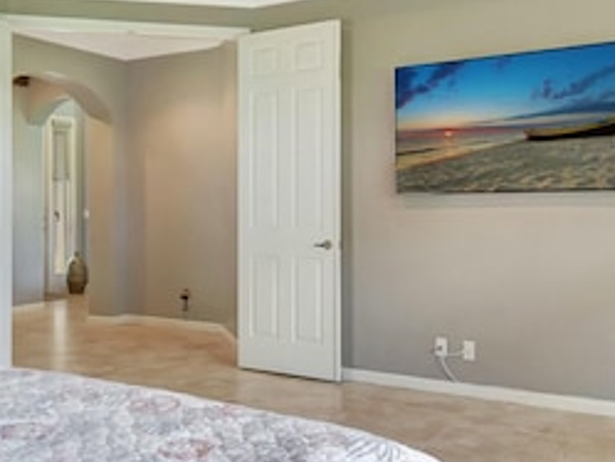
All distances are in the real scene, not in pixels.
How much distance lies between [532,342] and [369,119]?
162 cm

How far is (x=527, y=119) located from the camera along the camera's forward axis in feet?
12.9

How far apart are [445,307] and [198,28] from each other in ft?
8.02

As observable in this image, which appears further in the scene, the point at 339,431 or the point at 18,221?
the point at 18,221

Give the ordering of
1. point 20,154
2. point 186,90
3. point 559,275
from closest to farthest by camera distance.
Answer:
point 559,275, point 186,90, point 20,154

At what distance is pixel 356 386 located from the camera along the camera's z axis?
14.6ft

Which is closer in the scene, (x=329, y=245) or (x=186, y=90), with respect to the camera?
(x=329, y=245)

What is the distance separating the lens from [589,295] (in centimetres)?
384

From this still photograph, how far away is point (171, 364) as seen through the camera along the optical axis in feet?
16.9

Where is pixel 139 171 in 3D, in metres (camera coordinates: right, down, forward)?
(-1.67, -0.60, 7.09)

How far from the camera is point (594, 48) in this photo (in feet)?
12.2

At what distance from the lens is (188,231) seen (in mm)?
6768

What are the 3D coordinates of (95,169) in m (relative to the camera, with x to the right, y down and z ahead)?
(-2.18, -0.64, 7.30)

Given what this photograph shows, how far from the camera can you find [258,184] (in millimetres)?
4815

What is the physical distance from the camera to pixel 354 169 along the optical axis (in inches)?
179

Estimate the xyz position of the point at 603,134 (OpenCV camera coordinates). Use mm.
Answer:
(1517, -502, 3741)

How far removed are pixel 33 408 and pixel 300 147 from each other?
10.6ft

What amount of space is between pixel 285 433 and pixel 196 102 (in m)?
5.60

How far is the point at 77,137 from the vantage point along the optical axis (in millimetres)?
8928

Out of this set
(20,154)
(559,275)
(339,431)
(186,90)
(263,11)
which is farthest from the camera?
(20,154)

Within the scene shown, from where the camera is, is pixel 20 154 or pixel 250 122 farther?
pixel 20 154

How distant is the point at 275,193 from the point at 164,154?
250cm

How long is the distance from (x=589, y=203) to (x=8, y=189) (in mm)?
3340
